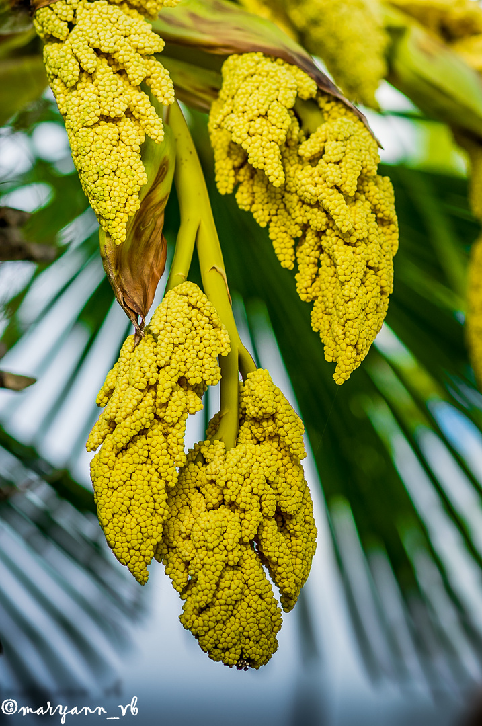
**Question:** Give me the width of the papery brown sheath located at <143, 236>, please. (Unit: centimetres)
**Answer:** 2.9

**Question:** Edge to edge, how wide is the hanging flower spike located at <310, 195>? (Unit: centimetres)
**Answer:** 6.3

